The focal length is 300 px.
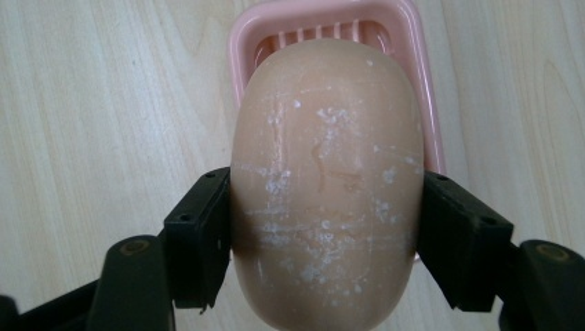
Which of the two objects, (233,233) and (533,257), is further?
(233,233)

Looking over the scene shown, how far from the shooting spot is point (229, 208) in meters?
0.083

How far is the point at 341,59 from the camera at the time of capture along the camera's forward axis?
0.074 m

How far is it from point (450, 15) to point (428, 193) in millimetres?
123

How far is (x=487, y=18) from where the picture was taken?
15.6 centimetres

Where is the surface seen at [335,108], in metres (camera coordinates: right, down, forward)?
(0.011, -0.014, 0.071)

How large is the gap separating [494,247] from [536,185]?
0.424 feet

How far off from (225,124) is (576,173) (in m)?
0.189

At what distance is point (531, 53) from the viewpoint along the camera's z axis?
0.157 meters

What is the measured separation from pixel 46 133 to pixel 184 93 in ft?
0.252

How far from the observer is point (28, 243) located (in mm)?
160

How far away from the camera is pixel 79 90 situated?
157 mm

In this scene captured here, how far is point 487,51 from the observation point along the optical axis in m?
0.157

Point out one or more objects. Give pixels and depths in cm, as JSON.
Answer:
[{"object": "dish", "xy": [415, 42], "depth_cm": 12.3}]

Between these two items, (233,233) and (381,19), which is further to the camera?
(381,19)

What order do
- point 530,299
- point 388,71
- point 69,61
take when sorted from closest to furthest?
point 530,299, point 388,71, point 69,61

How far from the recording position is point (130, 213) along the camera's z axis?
160 millimetres

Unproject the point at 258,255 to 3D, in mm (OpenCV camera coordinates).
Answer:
(-8, 23, 77)
